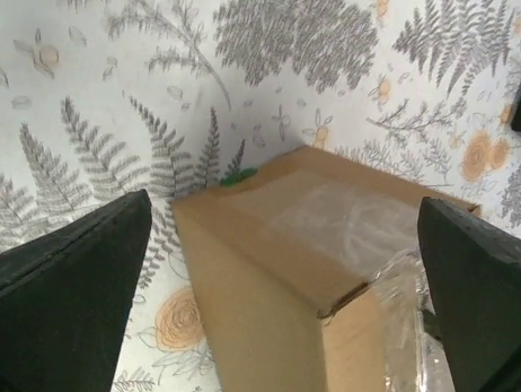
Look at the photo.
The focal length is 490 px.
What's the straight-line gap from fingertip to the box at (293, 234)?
5.5 cm
